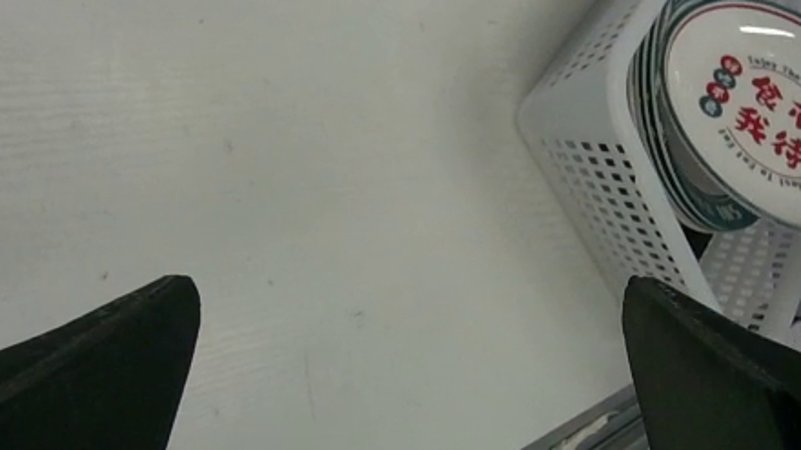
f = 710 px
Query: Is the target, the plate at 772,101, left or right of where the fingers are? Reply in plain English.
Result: The plate at 772,101 lies to the gripper's right.
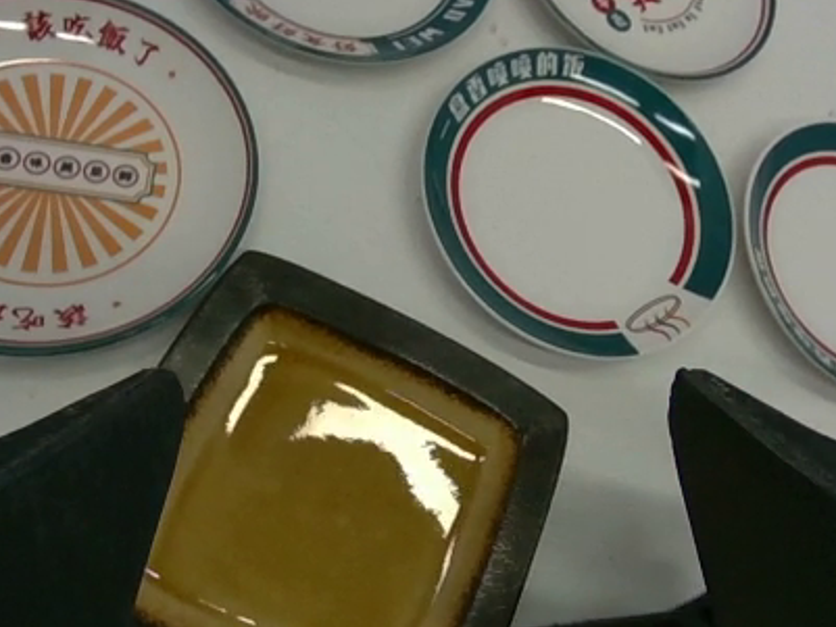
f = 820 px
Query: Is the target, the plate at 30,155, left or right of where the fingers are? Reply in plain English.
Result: The plate at 30,155 lies to the gripper's left.
